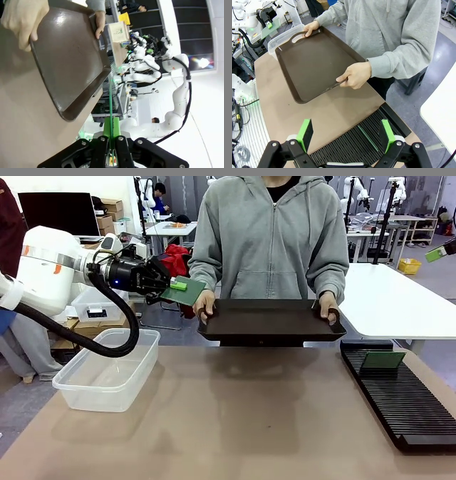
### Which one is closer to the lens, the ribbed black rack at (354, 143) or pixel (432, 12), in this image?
Closer: pixel (432, 12)

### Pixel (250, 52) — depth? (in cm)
It's roughly 151.0 cm from the lens.

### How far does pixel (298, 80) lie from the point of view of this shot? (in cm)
48.3 cm from the camera.

